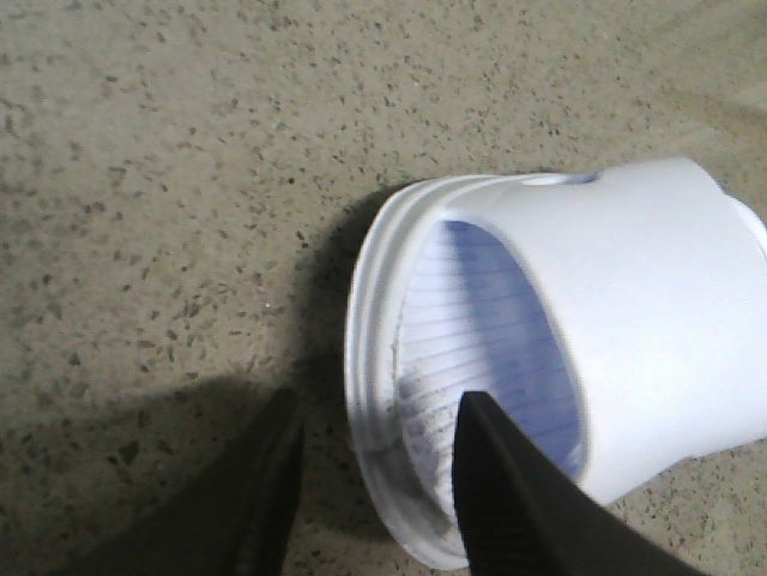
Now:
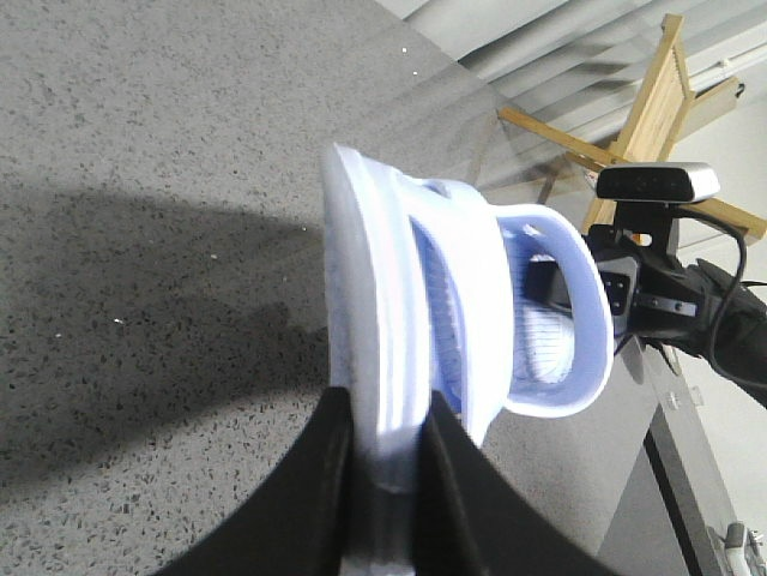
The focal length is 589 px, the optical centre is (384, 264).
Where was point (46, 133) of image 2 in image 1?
[451, 38]
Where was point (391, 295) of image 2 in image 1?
moved
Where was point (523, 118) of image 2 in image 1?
out of view
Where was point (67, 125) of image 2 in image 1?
[468, 28]
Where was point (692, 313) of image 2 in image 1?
out of view
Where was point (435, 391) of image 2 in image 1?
moved
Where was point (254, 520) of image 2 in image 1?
on the gripper
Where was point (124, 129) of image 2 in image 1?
[516, 30]
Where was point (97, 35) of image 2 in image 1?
out of view
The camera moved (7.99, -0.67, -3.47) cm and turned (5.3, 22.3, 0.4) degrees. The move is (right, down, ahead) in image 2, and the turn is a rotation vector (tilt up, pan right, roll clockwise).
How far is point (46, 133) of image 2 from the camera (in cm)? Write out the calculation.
Same point in image 1: (451, 38)
Lens distortion: small
With the camera's turn undone = (451, 38) rotated by (-5.3, -22.3, -0.4) degrees = (217, 93)
Disparity in x = 217 - 46 = 171 px
Pixels from centre = 217 - 384 = -167 px
Depth = (focal length * move right - pixels from centre * move ahead) / disparity = (589 * 7.99 - (-167) * (-3.47)) / 171 = (4706.11 - 579.49) / 171 = 4126.62 / 171 = 24.1 cm
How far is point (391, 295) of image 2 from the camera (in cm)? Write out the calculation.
Same point in image 1: it moved, so can't triangulate
Depth ≈ 10.5 cm
